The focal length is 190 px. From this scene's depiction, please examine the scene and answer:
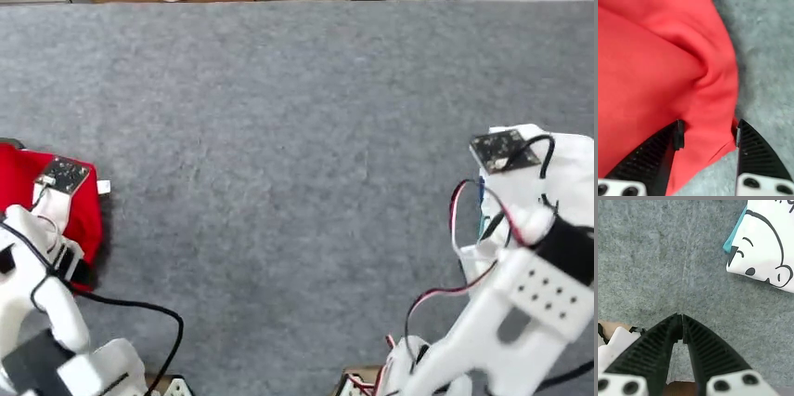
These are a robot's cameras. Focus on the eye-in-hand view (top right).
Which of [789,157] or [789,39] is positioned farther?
[789,157]

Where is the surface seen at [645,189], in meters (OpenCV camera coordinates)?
(-0.019, 0.035, 0.071)

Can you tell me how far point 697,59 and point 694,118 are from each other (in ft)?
0.143

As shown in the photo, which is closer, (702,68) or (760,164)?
(760,164)

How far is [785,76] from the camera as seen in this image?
0.125 metres

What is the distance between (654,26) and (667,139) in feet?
0.220

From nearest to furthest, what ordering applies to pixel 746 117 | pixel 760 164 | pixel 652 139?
pixel 760 164, pixel 652 139, pixel 746 117

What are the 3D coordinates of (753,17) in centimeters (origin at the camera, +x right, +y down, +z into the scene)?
(3.5, -4.9, 11.5)

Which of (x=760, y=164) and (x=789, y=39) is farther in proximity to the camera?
(x=789, y=39)

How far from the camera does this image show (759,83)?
0.420 ft

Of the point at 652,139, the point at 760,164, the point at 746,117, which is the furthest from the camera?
the point at 746,117

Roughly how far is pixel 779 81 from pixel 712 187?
0.348ft

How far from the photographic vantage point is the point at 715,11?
11.2cm

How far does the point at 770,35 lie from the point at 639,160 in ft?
0.344

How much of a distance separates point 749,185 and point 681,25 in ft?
0.294

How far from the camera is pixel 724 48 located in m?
0.115

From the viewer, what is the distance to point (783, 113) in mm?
134

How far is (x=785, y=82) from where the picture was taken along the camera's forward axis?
0.414ft

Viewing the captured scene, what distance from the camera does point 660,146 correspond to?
0.106 meters

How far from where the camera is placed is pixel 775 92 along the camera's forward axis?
5.09 inches

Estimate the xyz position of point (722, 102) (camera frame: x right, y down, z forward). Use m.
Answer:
(0.018, 0.003, 0.126)

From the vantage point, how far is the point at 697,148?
14.2 cm

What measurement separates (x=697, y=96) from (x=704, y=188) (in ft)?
0.291
